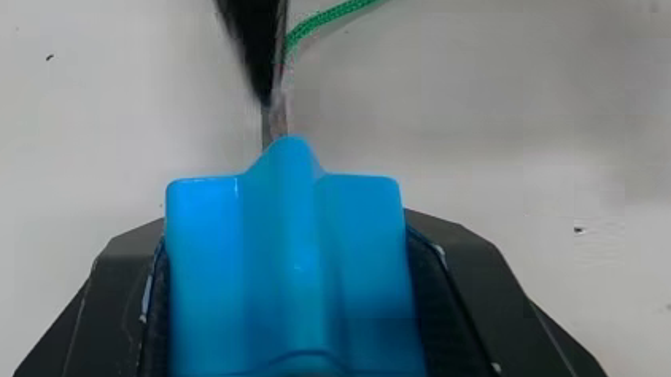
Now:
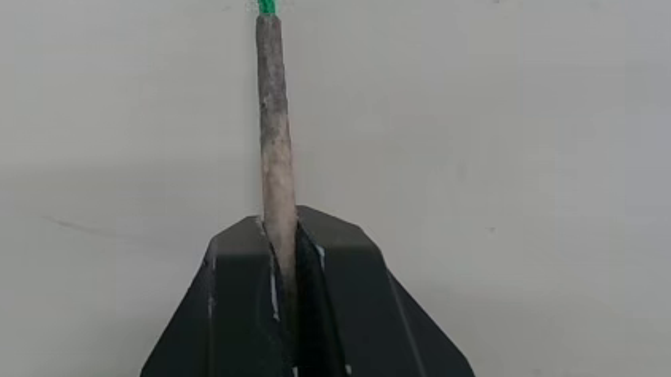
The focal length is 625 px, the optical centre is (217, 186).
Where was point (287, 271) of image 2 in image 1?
on the gripper
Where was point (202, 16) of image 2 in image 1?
hidden
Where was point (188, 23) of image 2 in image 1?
hidden
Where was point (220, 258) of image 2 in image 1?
on the gripper
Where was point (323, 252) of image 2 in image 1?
on the gripper
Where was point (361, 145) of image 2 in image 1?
out of view
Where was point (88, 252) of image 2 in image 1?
out of view
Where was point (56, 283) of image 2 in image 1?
out of view
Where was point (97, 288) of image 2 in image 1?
out of view
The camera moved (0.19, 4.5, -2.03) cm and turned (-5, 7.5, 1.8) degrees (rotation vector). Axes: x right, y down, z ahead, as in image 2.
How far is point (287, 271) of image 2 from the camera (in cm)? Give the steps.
Match in image 1: it moves with the camera, so can't triangulate
Depth ≈ 9.2 cm
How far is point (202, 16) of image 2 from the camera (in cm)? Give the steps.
Match in image 1: hidden, so can't triangulate
Depth ≈ 11.7 cm
